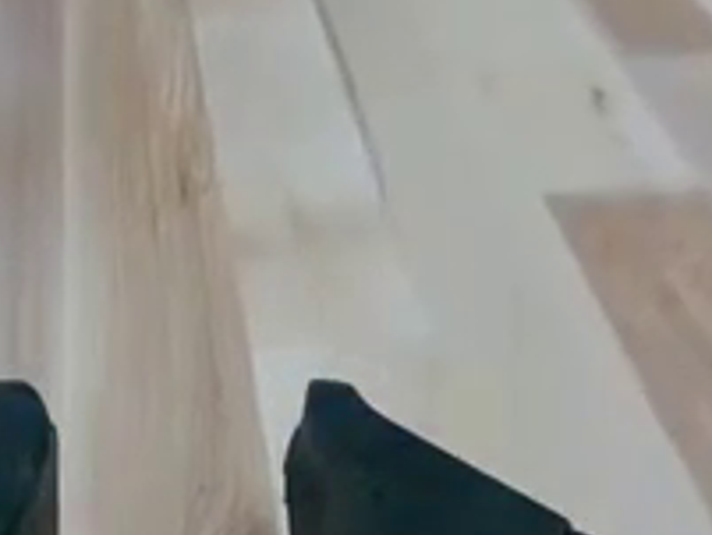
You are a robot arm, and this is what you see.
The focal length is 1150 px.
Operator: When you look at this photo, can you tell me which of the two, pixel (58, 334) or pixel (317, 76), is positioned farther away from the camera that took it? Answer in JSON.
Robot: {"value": "pixel (317, 76)"}
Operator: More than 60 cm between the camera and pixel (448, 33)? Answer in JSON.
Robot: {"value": false}
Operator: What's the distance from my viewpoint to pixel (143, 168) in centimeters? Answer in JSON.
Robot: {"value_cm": 33}
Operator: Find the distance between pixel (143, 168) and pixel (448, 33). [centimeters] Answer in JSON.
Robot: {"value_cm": 13}
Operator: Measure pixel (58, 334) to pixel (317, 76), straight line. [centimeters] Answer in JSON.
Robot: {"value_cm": 14}
